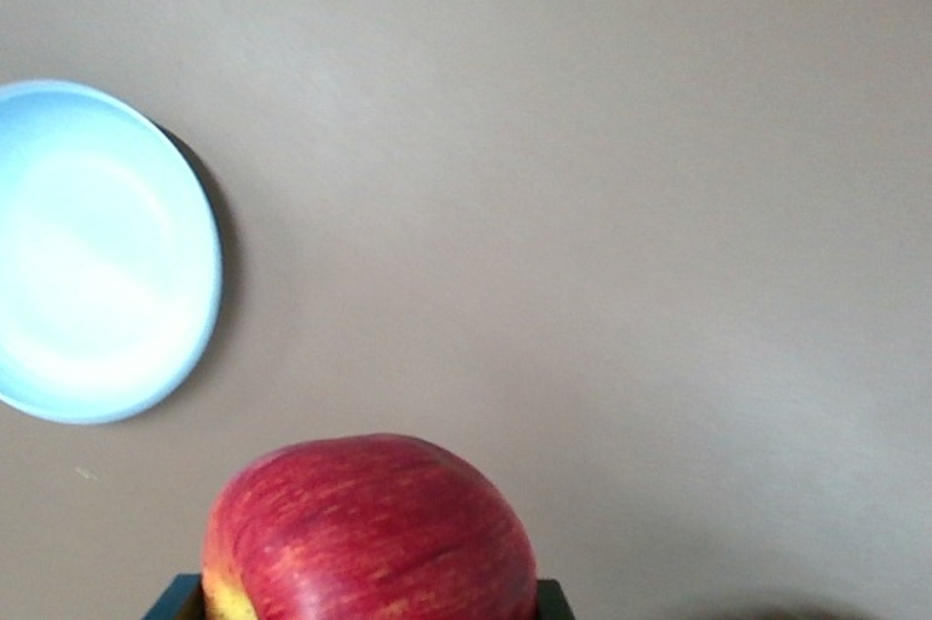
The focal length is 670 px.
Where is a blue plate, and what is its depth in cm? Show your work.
Pixel: (63, 238)
Endpoints: (63, 82), (63, 421)
Apparent span = 421 - 82 = 339 px
Real span: about 20.4 cm
Distance from the camera = focal length * real span / apparent span = 670 * 20.4 / 339 = 40.3 cm
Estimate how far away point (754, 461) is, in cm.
39.9
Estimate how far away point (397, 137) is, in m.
0.390
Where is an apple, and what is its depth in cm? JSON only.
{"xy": [371, 565], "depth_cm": 11.6}
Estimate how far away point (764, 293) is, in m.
0.381
